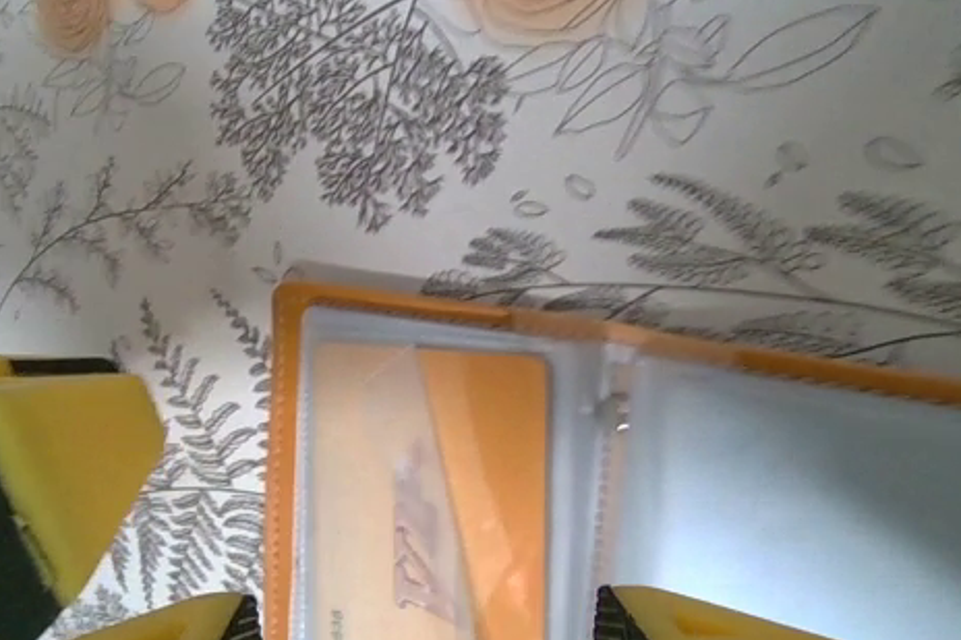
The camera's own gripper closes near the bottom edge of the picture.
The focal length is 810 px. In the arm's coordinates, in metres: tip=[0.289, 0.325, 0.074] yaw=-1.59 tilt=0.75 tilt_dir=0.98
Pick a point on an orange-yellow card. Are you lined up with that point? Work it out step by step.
Orange-yellow card: pixel (423, 597)
Going straight down, the gripper lands at: (612, 518)
Error right in the picture ~ -0.037 m
Error up in the picture ~ -0.022 m
Picture right, in the arm's axes = (cos(yaw), sin(yaw)) = (cos(-1.59), sin(-1.59)) = (-0.019, -1.000)
Picture up, in the arm's axes = (-sin(yaw), cos(yaw)) = (1.000, -0.019)
Move = error right * picture right + error up * picture up = -0.037 * (-0.019, -1.000) + (-0.022) * (1.000, -0.019) = (-0.021, 0.037) m
New position = tip + move = (0.289, 0.325) + (-0.021, 0.037) = (0.268, 0.362) m
Distance to move = sqrt((-0.021)**2 + 0.037**2) = 0.043 m
Lined up (within 0.02 m)? 0.043 >= 0.02, so no
